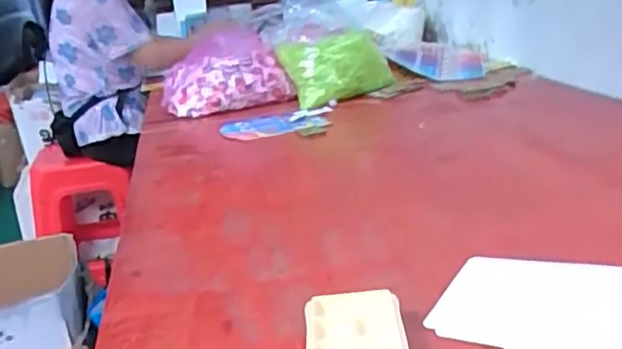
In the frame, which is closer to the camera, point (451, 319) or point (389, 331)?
point (389, 331)

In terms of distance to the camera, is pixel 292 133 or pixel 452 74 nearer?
pixel 292 133

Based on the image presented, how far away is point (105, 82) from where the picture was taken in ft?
6.453

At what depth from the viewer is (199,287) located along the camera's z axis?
2.344ft

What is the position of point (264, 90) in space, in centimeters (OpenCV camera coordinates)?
(-11.0, -20.1, 155.2)

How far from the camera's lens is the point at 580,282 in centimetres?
57.4

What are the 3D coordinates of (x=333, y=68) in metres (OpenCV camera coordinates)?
(0.051, -0.243, 1.493)

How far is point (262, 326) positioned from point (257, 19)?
1.159 meters

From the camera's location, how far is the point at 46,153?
226.4 cm

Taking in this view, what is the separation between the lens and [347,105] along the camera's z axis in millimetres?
1443

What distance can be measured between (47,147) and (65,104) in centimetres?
23.9

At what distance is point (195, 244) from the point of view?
0.838 meters

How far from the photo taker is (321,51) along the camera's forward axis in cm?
143.0

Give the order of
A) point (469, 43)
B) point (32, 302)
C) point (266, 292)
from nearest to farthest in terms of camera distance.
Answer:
point (266, 292), point (32, 302), point (469, 43)

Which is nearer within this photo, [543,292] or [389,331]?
[389,331]

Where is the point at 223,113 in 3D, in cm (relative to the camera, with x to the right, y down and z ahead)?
(-20.3, -14.1, 151.0)

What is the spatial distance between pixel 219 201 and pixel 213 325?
366 millimetres

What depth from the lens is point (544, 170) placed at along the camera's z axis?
2.737 feet

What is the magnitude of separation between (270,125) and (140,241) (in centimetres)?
54.0

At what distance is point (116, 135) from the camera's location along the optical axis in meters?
2.016

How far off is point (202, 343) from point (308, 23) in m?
1.221

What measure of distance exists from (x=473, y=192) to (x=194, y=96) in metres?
0.883

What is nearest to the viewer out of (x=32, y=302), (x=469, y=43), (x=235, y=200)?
(x=235, y=200)
